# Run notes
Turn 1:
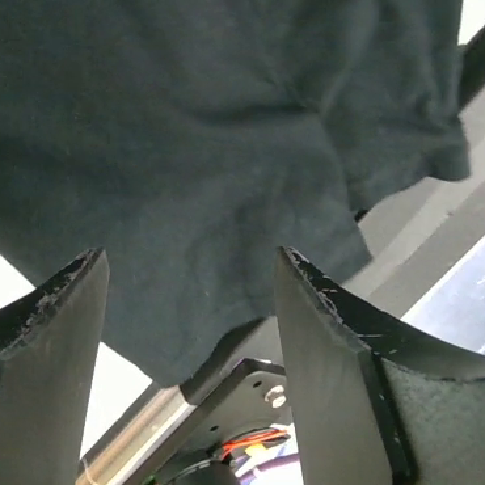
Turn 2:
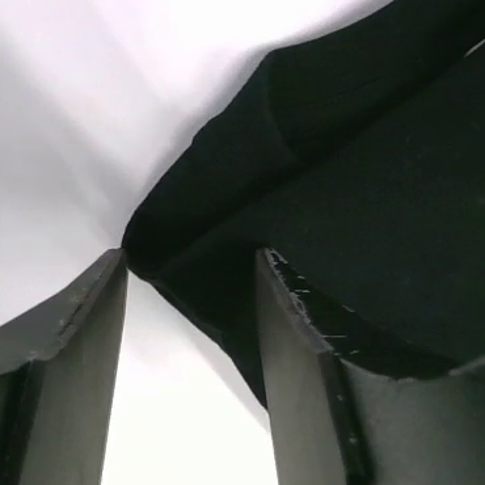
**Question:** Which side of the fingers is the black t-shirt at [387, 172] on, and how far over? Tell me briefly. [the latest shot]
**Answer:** 5.9 centimetres right, more or less.

